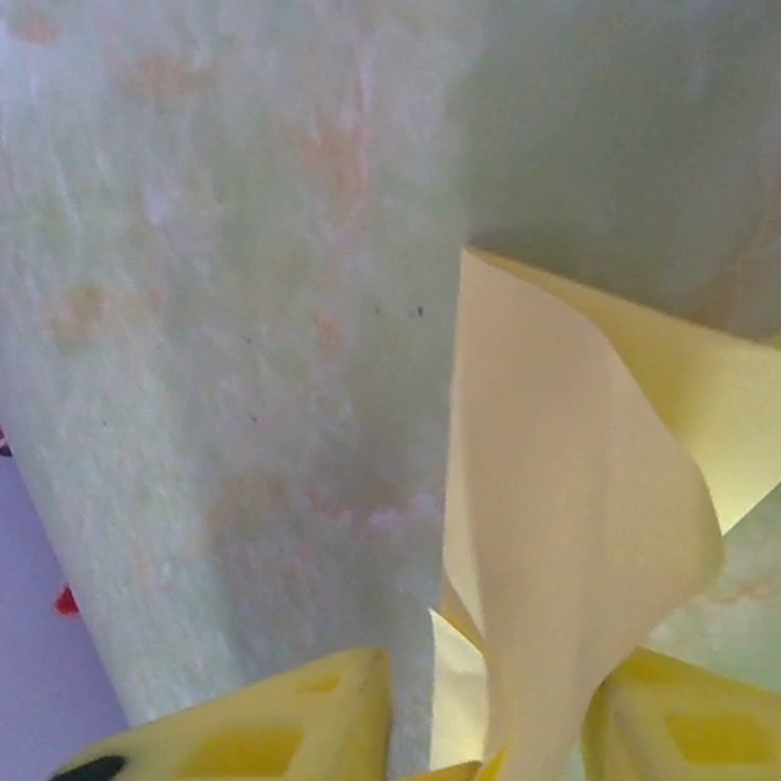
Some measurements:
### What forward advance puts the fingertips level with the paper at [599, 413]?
~1.2 in.

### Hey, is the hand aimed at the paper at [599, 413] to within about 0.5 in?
No.

